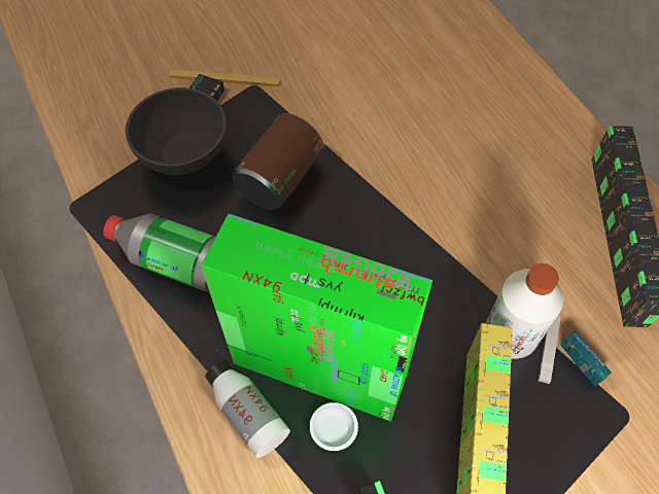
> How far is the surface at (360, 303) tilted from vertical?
90 degrees
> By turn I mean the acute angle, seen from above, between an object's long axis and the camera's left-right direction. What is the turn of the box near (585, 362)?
57 degrees
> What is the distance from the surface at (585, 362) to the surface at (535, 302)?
5 inches
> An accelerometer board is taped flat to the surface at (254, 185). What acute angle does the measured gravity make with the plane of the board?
0 degrees
